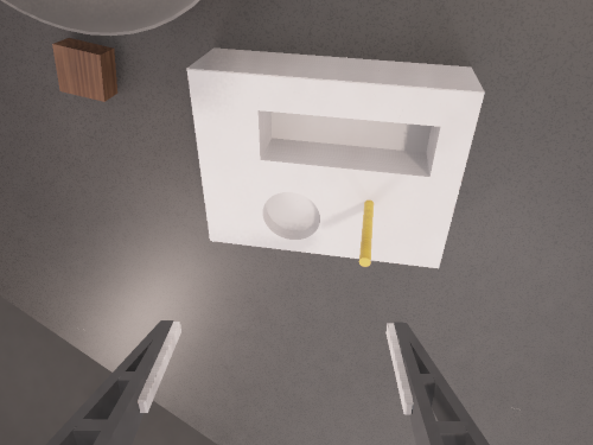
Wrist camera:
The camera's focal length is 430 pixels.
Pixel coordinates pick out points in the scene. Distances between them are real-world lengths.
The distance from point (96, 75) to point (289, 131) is 0.111m.
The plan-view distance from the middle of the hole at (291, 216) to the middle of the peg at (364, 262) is 0.045m.
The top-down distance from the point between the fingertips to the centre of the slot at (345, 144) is 0.032m.
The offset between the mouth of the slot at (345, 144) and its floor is 0.027m.
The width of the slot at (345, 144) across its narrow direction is 0.028m.
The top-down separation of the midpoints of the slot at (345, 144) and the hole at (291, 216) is 0.056m.
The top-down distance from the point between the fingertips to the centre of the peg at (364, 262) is 0.028m.
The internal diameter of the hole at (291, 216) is 0.033m.
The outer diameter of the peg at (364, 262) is 0.005m.
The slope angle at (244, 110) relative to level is 0 deg.
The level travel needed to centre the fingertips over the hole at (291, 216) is 0.024m.
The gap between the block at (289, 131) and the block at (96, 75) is 0.059m.
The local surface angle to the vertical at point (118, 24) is 14 deg.
